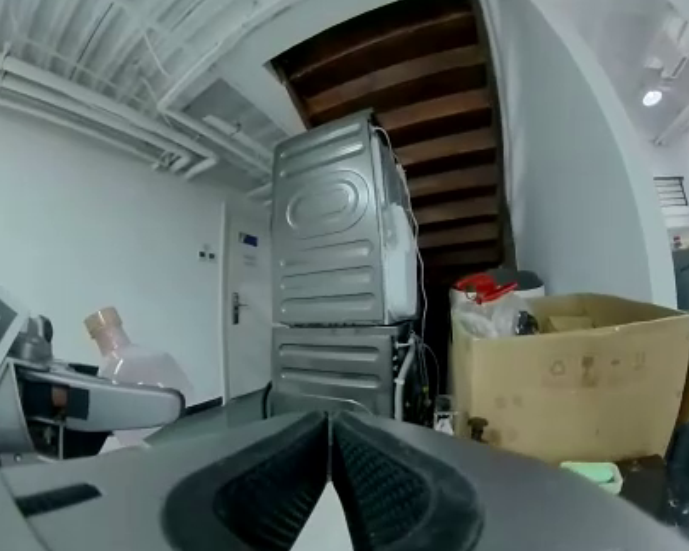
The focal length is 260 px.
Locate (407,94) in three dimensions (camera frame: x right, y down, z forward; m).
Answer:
(0.418, -1.170, 1.458)

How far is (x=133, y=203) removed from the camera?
171.3 cm

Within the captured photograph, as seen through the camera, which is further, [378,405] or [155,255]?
[155,255]

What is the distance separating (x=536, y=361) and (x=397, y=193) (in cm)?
87.8

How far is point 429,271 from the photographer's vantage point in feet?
8.317

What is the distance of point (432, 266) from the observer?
2.525m

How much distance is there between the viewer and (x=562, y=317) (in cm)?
76.1

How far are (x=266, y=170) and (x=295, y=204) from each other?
1748 millimetres

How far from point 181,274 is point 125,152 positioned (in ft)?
3.924

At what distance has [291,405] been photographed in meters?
0.934

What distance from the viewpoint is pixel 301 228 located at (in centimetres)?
99.8

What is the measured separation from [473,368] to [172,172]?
269.8 cm

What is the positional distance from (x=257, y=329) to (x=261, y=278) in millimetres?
604

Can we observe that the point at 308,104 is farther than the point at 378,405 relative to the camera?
Yes

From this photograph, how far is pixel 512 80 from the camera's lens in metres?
1.178

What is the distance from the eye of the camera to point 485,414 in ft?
1.451

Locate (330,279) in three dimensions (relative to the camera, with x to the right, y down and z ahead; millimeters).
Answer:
(-49, 16, 923)

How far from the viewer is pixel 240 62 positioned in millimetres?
1221

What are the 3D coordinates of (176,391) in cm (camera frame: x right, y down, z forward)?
(-11.3, 7.9, 14.3)

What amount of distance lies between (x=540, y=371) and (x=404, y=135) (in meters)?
1.705

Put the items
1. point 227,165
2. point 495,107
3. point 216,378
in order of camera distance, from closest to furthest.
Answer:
1. point 495,107
2. point 216,378
3. point 227,165

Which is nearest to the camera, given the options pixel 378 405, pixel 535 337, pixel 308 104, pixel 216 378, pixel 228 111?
pixel 535 337

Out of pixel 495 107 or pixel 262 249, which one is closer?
pixel 495 107
